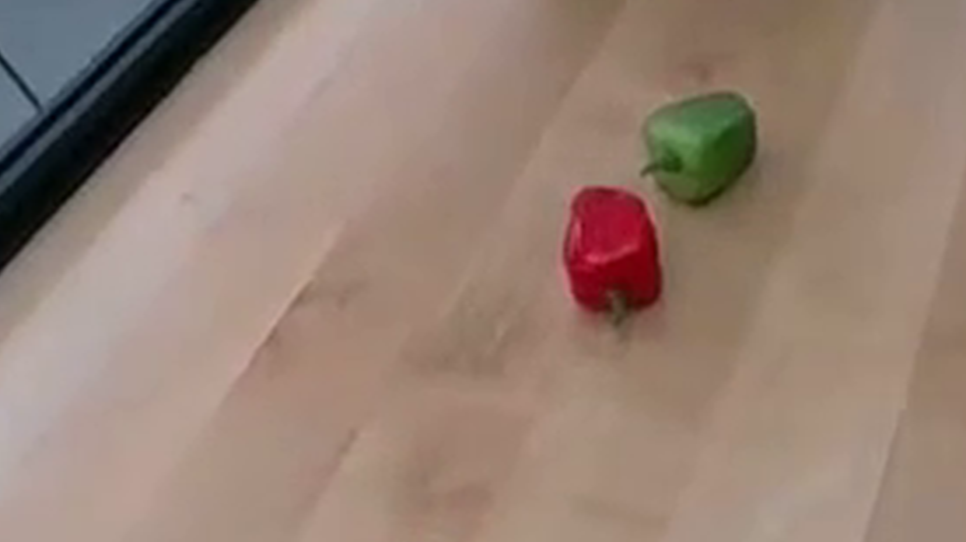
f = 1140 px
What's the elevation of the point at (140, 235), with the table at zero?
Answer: 0 millimetres
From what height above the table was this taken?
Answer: 237 millimetres
